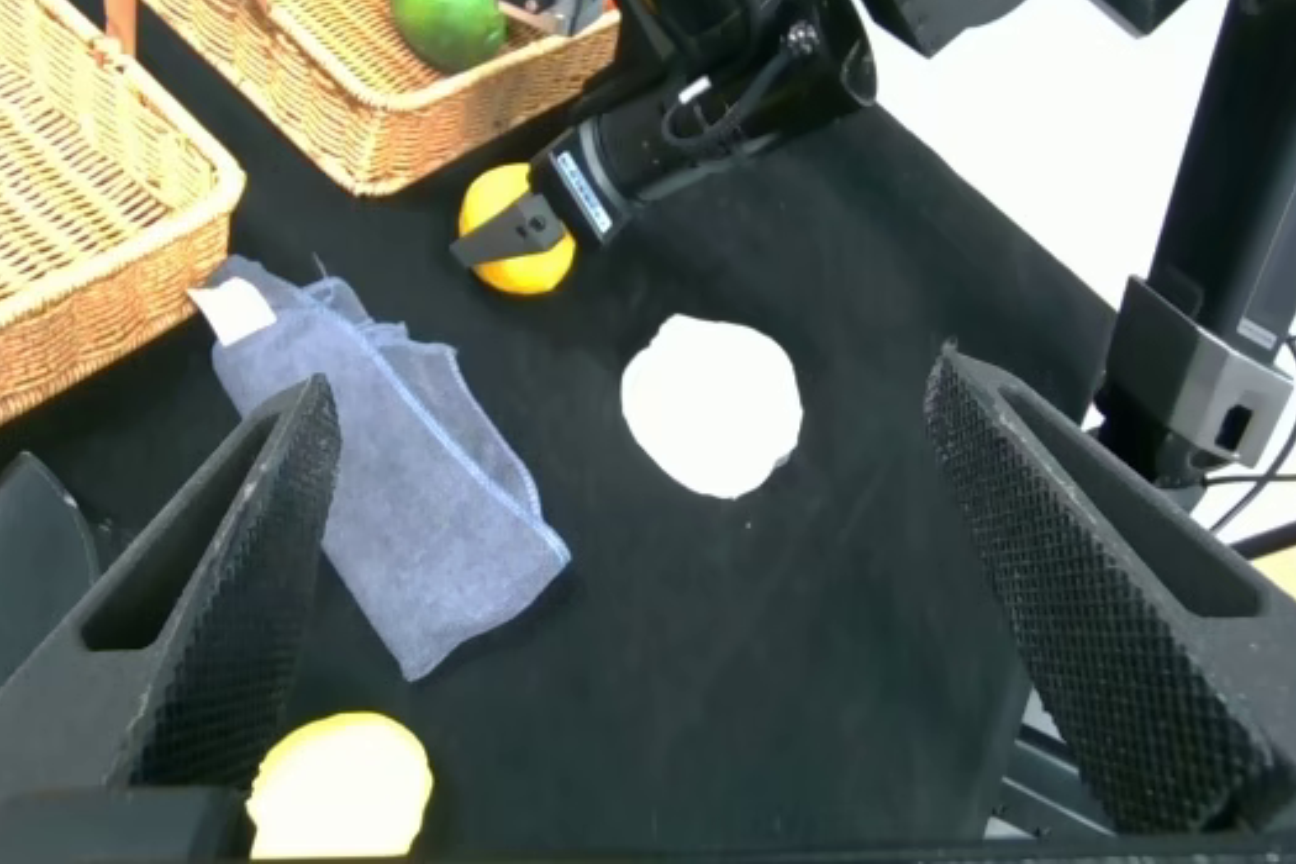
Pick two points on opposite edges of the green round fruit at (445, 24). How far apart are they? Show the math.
Actual size ≈ 6.7 cm
Opposite edges: (398, 24), (504, 24)
Apparent size = 504 - 398 = 106 px
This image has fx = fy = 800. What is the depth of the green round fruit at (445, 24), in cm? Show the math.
Distance from the camera = focal length · actual size / apparent size = 800 · 6.7 / 106 = 50.6 cm
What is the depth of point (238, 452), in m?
0.102
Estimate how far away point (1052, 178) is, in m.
0.736
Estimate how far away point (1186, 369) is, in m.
0.450
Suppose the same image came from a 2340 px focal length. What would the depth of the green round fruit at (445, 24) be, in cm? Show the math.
Distance from the camera = focal length · actual size / apparent size = 2340 · 6.7 / 106 = 147.9 cm
